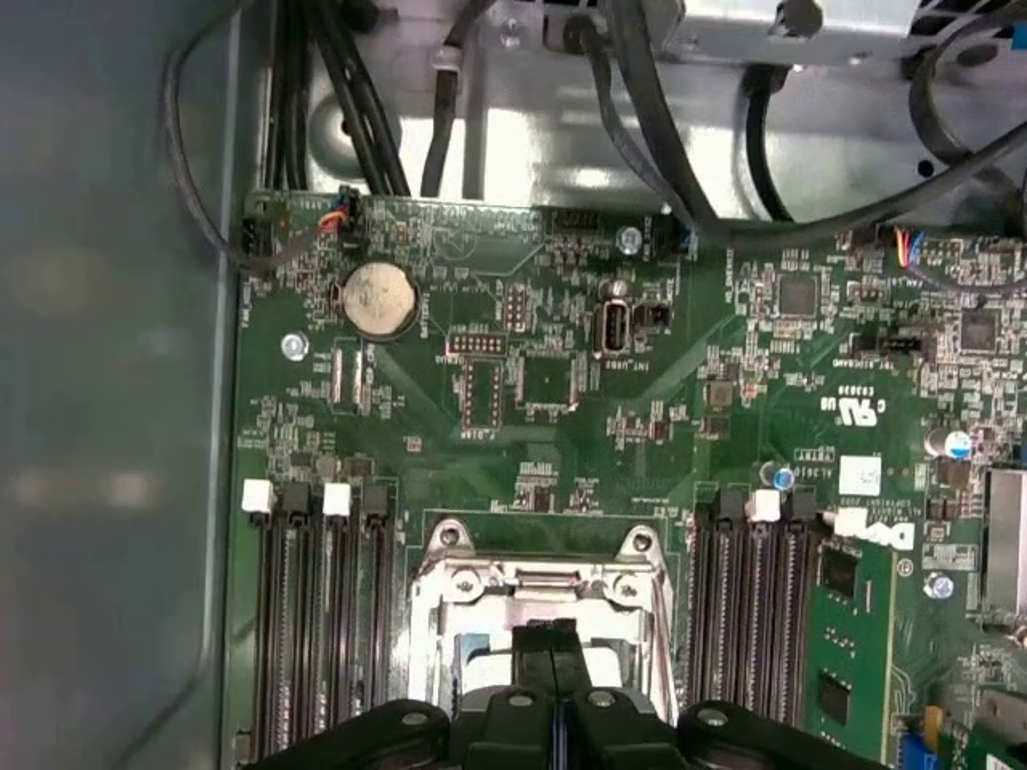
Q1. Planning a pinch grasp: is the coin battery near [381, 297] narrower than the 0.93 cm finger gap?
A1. No

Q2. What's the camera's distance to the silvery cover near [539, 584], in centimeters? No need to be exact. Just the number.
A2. 18

